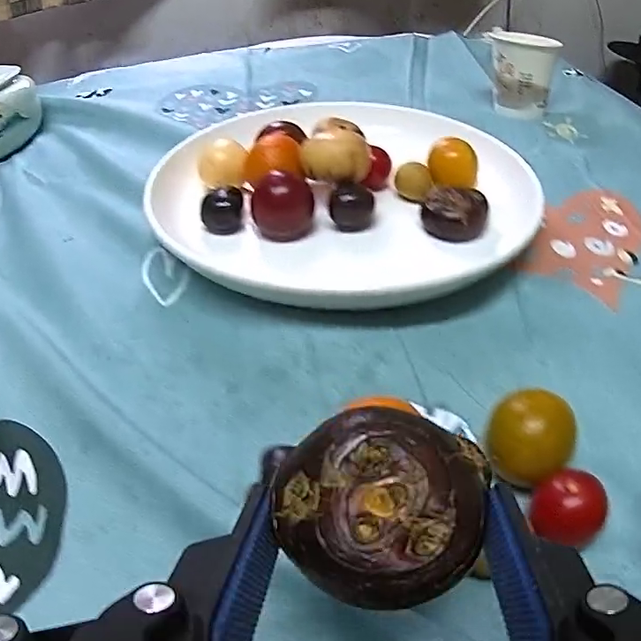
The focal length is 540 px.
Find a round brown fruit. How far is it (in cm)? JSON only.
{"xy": [380, 496], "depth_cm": 10.4}
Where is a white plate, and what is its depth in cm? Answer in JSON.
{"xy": [342, 257], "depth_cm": 31.2}
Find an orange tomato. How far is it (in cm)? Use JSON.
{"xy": [273, 153], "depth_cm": 32.5}
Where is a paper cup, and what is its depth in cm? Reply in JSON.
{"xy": [523, 57], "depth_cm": 45.0}
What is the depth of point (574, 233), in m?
0.355
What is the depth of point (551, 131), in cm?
47.1
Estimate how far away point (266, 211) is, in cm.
30.4
